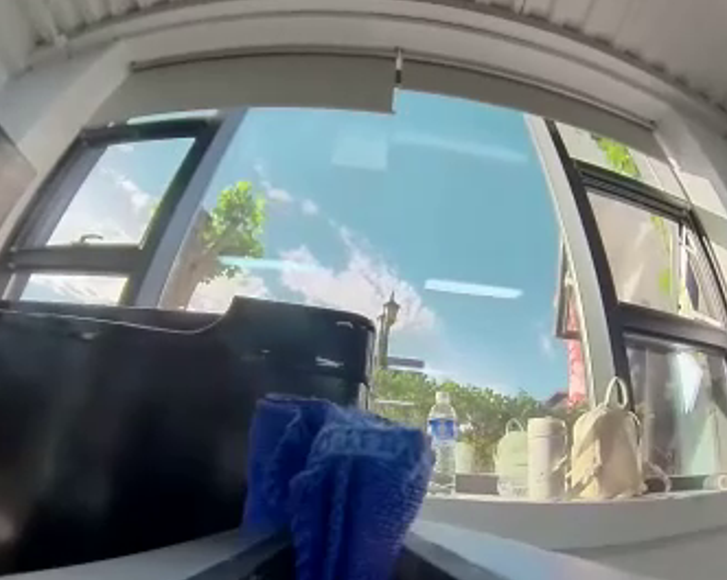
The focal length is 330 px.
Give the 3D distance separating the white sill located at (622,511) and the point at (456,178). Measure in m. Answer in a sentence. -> That's roughly 1.57 m.
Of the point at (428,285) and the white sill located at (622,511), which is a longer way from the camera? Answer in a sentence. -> The point at (428,285) lies farther out.
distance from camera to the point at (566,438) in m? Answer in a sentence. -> The camera is 0.63 m from the point at (566,438).
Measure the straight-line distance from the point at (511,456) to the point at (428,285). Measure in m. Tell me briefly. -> 0.74 m
